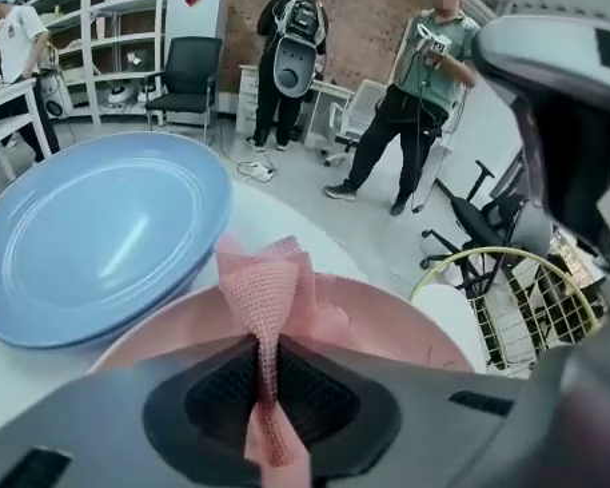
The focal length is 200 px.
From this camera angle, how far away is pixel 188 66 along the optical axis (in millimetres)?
1110

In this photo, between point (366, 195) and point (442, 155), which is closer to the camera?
point (366, 195)

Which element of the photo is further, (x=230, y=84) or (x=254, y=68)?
(x=230, y=84)

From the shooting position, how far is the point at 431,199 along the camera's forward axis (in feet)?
7.621

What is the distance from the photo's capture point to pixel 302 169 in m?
1.739

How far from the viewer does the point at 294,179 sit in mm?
1570

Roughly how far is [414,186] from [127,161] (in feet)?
5.756

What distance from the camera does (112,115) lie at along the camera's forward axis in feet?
5.096

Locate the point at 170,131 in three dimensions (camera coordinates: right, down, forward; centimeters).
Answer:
(-132.5, -115.5, 157.5)

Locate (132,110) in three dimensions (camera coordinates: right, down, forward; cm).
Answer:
(-179.8, -147.4, 142.1)

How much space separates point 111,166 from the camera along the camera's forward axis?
0.478 ft

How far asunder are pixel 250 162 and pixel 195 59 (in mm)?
1008

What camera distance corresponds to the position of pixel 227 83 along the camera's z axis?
1.899 meters

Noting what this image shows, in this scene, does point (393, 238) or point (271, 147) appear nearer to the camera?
point (393, 238)

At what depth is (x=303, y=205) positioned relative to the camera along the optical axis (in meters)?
1.379

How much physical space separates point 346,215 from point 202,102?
1.374 metres

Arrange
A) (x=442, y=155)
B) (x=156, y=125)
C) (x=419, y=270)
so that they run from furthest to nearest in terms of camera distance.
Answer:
(x=442, y=155)
(x=156, y=125)
(x=419, y=270)

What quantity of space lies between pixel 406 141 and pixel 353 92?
0.916 m

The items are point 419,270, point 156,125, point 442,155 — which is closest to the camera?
point 419,270

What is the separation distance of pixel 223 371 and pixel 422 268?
5.044 feet

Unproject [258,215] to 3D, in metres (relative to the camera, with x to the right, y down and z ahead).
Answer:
(-0.050, -0.030, 0.211)

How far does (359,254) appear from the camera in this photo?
123.9 cm

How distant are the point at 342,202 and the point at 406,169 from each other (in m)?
0.559
